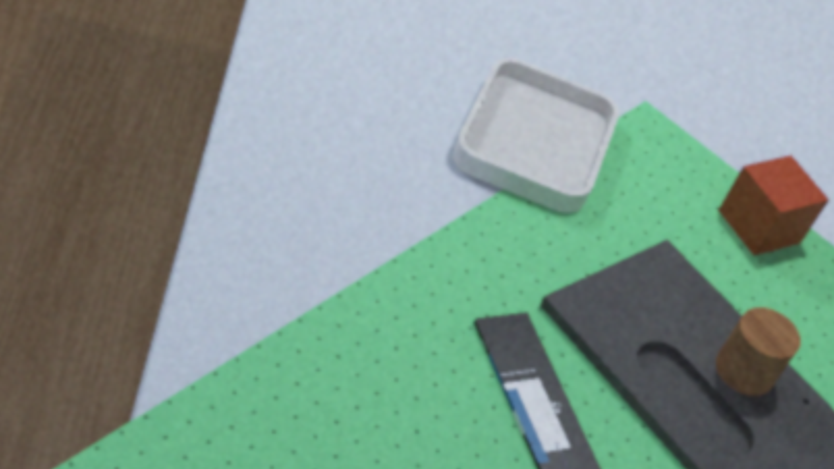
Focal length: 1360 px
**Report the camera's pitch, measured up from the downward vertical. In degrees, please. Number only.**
45

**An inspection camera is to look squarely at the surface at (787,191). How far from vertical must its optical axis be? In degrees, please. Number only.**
0

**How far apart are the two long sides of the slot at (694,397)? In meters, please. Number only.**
0.033

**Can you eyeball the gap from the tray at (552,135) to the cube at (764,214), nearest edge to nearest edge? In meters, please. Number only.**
0.086

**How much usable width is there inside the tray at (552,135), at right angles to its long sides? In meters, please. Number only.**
0.086

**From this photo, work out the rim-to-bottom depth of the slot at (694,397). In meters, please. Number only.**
0.008

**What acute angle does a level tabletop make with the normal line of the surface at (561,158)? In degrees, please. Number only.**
90

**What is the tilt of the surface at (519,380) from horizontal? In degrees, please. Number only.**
0

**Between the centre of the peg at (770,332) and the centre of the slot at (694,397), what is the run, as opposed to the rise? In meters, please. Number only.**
0.044

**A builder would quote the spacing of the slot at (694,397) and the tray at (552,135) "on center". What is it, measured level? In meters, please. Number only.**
0.226

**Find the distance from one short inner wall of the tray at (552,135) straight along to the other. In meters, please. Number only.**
0.106

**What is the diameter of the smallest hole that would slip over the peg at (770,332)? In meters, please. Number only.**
0.038

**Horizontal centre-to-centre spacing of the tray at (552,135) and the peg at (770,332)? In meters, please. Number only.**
0.219

